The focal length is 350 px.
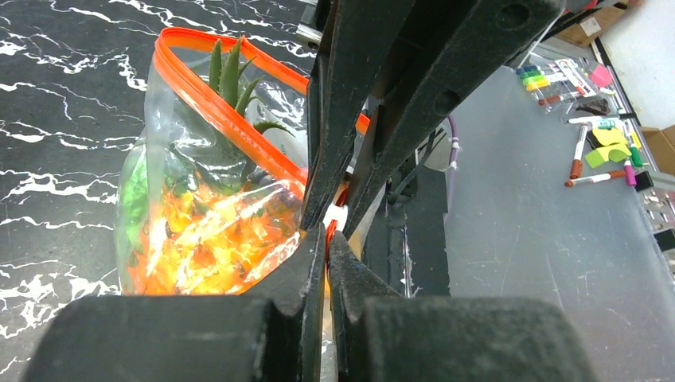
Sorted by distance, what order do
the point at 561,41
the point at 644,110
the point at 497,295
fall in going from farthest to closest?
the point at 561,41 → the point at 644,110 → the point at 497,295

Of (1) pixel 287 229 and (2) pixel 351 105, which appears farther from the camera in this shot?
(1) pixel 287 229

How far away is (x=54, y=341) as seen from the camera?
0.103ft

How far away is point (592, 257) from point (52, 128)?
27.55 inches

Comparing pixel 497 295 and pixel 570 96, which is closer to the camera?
pixel 497 295

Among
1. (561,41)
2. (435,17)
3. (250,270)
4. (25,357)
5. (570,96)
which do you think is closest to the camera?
(435,17)

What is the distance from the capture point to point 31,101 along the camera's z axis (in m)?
0.367

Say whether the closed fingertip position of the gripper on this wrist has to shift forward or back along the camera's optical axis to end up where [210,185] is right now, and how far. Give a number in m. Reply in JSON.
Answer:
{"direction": "forward", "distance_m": 0.022}

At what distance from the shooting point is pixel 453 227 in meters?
0.443

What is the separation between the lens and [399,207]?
43.3 cm

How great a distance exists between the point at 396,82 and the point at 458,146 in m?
0.407

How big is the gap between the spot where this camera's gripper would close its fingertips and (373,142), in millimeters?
45

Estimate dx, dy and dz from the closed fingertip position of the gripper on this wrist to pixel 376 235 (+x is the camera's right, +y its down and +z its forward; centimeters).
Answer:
(5.5, 3.1, 26.0)

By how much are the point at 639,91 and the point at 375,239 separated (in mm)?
2566

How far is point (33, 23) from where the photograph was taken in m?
0.411

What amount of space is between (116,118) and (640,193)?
31.49 inches

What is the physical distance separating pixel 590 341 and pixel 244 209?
1.572 feet

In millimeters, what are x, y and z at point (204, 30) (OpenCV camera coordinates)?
(-178, -230, 480)

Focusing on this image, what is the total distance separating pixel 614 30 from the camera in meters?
2.336

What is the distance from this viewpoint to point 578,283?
45.9 cm

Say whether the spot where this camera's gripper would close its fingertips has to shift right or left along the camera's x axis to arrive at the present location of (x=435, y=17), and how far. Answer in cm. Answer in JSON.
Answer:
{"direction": "right", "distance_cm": 3.6}

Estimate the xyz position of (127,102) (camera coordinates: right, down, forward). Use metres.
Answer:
(-0.237, -0.107, 0.397)

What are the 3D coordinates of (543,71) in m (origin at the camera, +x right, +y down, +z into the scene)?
(0.397, -0.231, 0.638)

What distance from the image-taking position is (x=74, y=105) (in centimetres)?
37.8

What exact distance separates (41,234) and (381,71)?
1.147 ft

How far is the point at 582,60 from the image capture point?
68.6 centimetres

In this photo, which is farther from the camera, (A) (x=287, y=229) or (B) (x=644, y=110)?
(B) (x=644, y=110)
